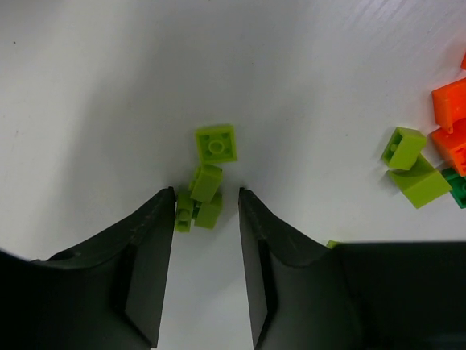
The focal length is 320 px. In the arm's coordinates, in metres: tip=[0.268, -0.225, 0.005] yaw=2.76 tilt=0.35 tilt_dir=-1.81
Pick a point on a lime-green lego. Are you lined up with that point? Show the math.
Lime-green lego: at (406, 143)
Spot straight below the gripper: (205, 196)
Offset right in the picture ~ 0.082 m
Offset up in the picture ~ 0.032 m
Picture right, in the arm's axes = (cos(yaw), sin(yaw)) = (cos(2.76), sin(2.76)) = (-0.928, 0.372)
Picture up, in the arm's axes = (-sin(yaw), cos(yaw)) = (-0.372, -0.928)
Move = offset right * picture right + offset up * picture up = 0.082 * (-0.928, 0.372) + 0.032 * (-0.372, -0.928) = (-0.088, 0.001) m
Target = tip + move = (0.268, -0.225) + (-0.088, 0.001) = (0.180, -0.224) m
Length of the move = sqrt((-0.088)**2 + 0.001**2) = 0.088 m
Lined up (within 0.02 m)? 0.088 >= 0.02, so no
